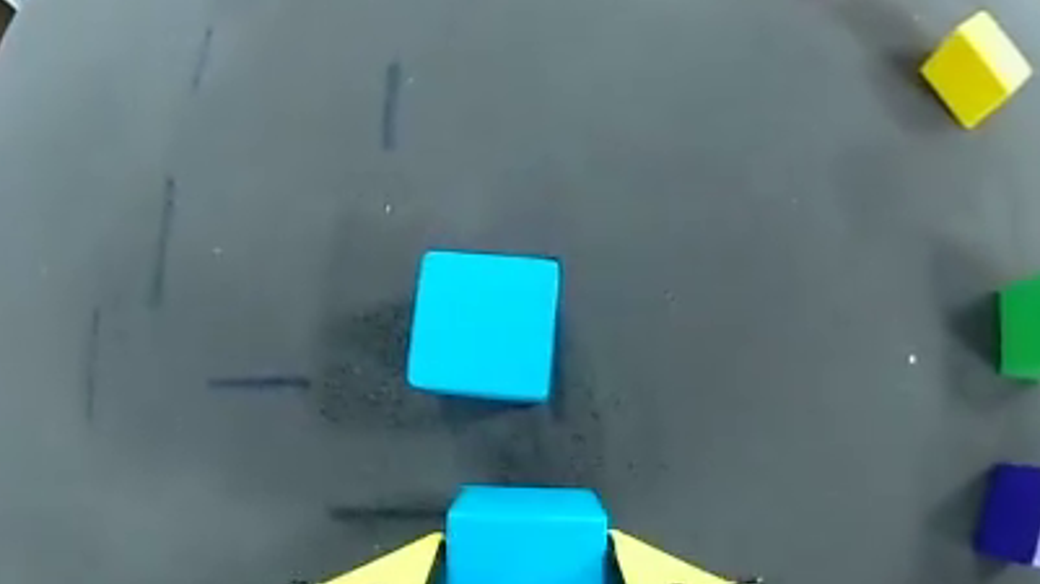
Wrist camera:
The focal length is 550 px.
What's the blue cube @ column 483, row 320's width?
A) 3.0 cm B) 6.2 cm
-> A
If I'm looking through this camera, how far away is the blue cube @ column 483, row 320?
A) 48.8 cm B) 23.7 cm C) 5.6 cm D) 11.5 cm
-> D
